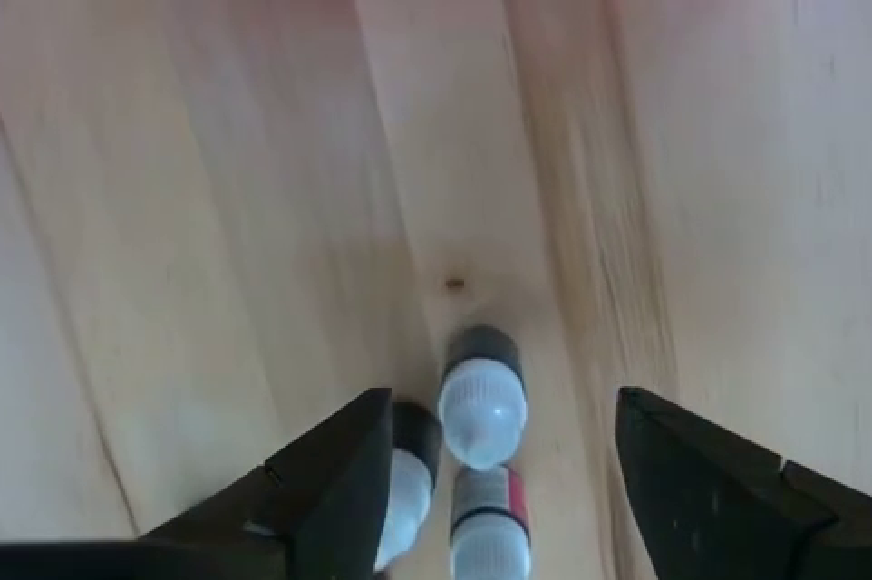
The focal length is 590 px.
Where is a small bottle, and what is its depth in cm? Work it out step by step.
Position in the image: (490, 513)
Edge pixels: (450, 553), (530, 553)
Apparent size = 530 - 450 = 80 px
True size ≈ 1.7 cm
Depth = focal length * true size / apparent size = 590 * 1.7 / 80 = 12.5 cm
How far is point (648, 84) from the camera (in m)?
0.130
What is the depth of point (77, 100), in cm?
13.6
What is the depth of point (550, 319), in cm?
14.5
